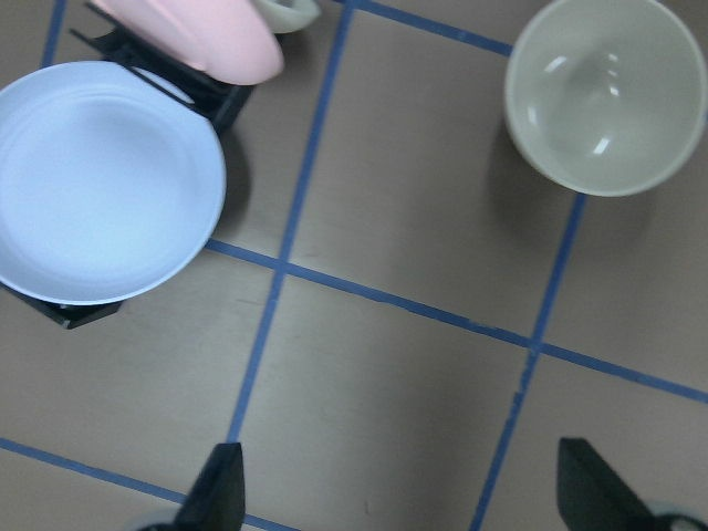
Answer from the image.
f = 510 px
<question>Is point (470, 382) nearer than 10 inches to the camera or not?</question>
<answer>No</answer>
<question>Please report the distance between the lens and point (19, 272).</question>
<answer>15.6 inches</answer>
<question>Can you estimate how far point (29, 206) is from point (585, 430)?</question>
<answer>20.6 inches</answer>
